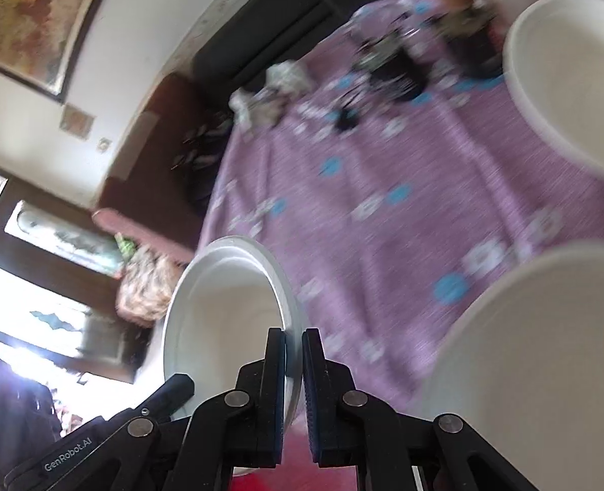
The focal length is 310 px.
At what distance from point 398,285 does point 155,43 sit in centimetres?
190.9

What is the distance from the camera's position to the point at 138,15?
1.189 m

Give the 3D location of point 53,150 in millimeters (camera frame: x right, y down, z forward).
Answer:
(-2217, -886, 2041)

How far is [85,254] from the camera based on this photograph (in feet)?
8.619

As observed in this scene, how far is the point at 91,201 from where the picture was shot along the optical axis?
270.0 centimetres

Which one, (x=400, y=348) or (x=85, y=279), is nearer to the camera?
(x=400, y=348)

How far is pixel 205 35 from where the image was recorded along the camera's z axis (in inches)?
53.64

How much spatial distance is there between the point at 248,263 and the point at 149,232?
4.123 feet

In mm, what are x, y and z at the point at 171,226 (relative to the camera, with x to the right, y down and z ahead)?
(-588, -89, 1319)

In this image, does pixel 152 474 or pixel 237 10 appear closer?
pixel 152 474

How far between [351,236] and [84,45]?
210.1 cm

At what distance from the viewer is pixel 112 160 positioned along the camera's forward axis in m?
2.256

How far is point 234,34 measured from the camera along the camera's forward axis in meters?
1.202

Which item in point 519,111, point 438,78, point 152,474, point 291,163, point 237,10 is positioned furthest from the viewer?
point 237,10

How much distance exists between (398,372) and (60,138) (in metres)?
2.909

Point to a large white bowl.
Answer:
[566, 372]

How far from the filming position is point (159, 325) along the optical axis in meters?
2.445

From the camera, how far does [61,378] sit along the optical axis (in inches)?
88.56
